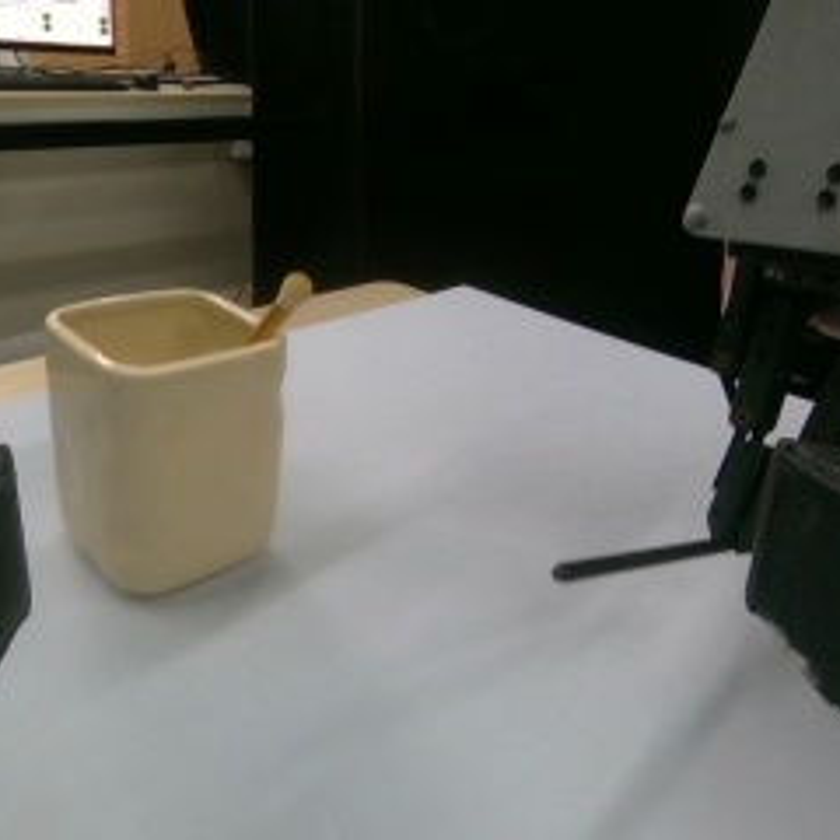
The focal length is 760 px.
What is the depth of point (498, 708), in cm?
28.9
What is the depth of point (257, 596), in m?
0.335
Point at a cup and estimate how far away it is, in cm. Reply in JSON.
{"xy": [166, 393], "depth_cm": 27.9}
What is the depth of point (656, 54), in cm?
104.2
